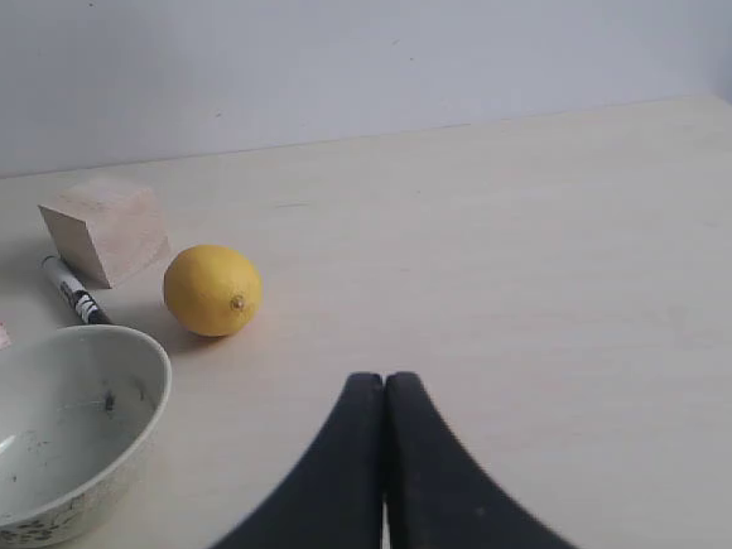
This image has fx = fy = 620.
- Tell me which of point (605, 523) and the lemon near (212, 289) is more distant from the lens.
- The lemon near (212, 289).
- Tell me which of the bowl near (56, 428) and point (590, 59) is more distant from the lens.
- Point (590, 59).
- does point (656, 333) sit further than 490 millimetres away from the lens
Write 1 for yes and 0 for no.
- 0
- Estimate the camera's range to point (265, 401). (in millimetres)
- 368 millimetres.
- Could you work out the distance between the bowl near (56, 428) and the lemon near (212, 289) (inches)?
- 4.5 inches.
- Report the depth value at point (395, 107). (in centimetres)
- 67.6 centimetres.
